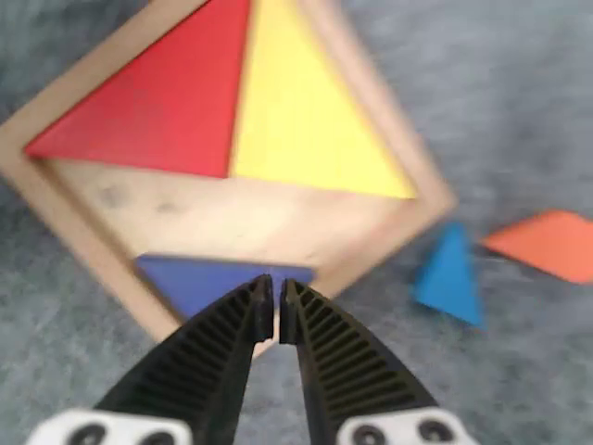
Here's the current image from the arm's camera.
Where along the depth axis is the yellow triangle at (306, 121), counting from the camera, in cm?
Around 15.0 centimetres.
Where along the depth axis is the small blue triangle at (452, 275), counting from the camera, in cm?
Around 16.9 centimetres.
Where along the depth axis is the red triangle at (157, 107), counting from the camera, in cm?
Around 14.4 centimetres.
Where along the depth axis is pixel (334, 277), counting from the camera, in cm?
Around 16.3 centimetres.
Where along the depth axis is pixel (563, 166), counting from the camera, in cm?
Around 17.5 centimetres.
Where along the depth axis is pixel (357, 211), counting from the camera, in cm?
Around 16.6 centimetres.
